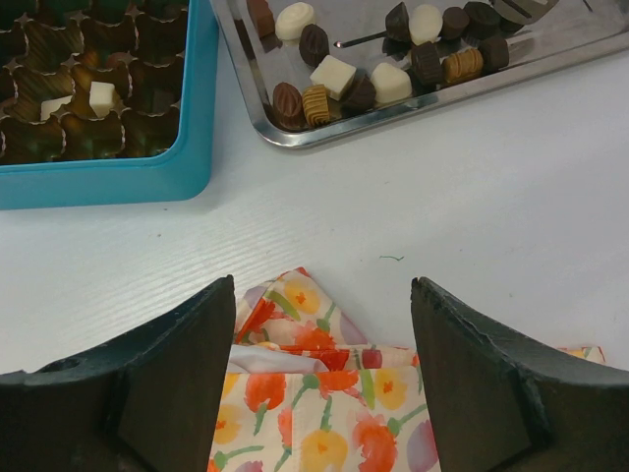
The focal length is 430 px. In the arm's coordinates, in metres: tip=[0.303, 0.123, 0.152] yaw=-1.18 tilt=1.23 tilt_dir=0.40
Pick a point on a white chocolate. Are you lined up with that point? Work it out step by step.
White chocolate: pixel (332, 76)
Spot straight below the gripper: (326, 331)
Offset right in the picture: about 0.005 m
Offset up in the picture: about 0.195 m
Picture right, in the arm's axes = (cos(yaw), sin(yaw)) = (cos(-1.18), sin(-1.18)) = (0.381, -0.925)
Picture up, in the arm's axes = (-sin(yaw), cos(yaw)) = (0.925, 0.381)
Move = offset right * picture right + offset up * picture up = 0.005 * (0.381, -0.925) + 0.195 * (0.925, 0.381) = (0.182, 0.070) m
Target = tip + move = (0.303, 0.123) + (0.182, 0.070) = (0.485, 0.193) m
Distance to move = sqrt(0.182^2 + 0.070^2) = 0.195 m
Lined up (within 0.02 m)? 0.195 >= 0.02, so no
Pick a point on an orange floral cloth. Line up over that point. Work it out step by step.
Orange floral cloth: pixel (338, 420)
Spot straight below the gripper: (326, 331)
Offset right in the picture: about 0.007 m
Offset up in the picture: about -0.053 m
Picture right, in the arm's axes = (cos(yaw), sin(yaw)) = (cos(-1.18), sin(-1.18)) = (0.381, -0.925)
Picture up, in the arm's axes = (-sin(yaw), cos(yaw)) = (0.925, 0.381)
Move = offset right * picture right + offset up * picture up = 0.007 * (0.381, -0.925) + (-0.053) * (0.925, 0.381) = (-0.046, -0.027) m
Target = tip + move = (0.303, 0.123) + (-0.046, -0.027) = (0.257, 0.096) m
Distance to move = sqrt((-0.046)^2 + (-0.027)^2) = 0.053 m
Already lined up (within 0.02 m)? 0.053 >= 0.02, so no
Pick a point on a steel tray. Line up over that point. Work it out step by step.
Steel tray: pixel (590, 29)
Spot straight below the gripper: (326, 331)
Offset right in the picture: about 0.225 m
Offset up in the picture: about 0.255 m
Picture right, in the arm's axes = (cos(yaw), sin(yaw)) = (cos(-1.18), sin(-1.18)) = (0.381, -0.925)
Picture up, in the arm's axes = (-sin(yaw), cos(yaw)) = (0.925, 0.381)
Move = offset right * picture right + offset up * picture up = 0.225 * (0.381, -0.925) + 0.255 * (0.925, 0.381) = (0.322, -0.111) m
Target = tip + move = (0.303, 0.123) + (0.322, -0.111) = (0.625, 0.012) m
Distance to move = sqrt(0.322^2 + (-0.111)^2) = 0.341 m
Already lined up (within 0.02 m)? 0.341 >= 0.02, so no
